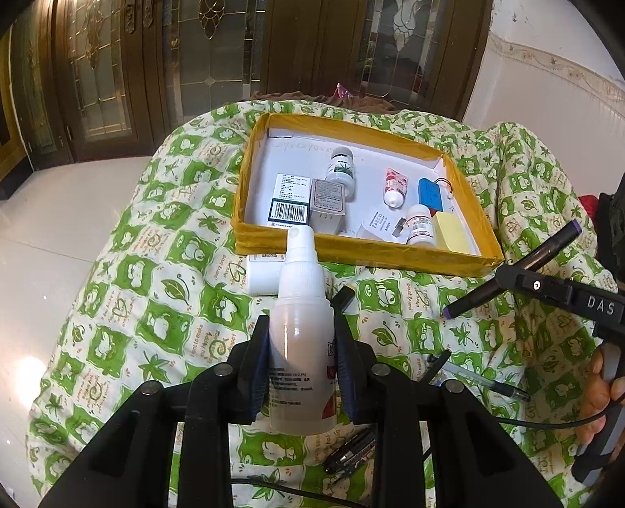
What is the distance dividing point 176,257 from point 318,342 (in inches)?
6.19

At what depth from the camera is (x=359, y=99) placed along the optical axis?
58.3 cm

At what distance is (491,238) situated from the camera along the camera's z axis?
266mm

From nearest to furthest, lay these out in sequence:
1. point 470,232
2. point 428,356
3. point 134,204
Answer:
point 428,356
point 134,204
point 470,232

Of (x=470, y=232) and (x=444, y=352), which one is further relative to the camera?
(x=470, y=232)

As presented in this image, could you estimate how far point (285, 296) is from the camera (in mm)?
106

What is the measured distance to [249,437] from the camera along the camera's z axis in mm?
128

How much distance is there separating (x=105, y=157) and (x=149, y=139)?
1.387 feet

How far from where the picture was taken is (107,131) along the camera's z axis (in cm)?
99.6

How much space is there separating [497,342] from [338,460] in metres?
0.206

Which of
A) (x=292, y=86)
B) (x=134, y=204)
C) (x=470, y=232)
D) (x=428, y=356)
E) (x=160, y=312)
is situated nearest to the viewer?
(x=160, y=312)

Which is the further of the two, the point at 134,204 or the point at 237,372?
the point at 134,204

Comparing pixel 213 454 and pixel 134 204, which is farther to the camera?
pixel 134 204

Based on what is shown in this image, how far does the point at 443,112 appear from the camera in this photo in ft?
3.114

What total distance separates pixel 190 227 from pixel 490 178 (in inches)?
17.76

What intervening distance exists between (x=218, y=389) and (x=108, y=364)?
0.486 ft

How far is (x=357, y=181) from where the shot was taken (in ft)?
1.034

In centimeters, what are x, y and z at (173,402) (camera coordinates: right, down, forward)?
(-4.4, 4.8, 6.0)

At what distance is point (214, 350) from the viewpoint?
16.4cm

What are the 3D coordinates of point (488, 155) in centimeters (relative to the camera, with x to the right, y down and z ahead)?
(31.9, -17.7, 33.7)

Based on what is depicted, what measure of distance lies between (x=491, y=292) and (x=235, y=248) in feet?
0.733

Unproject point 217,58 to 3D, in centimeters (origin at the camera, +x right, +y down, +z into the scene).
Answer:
(-41.9, -89.8, 81.4)

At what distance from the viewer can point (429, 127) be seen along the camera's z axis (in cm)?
44.3
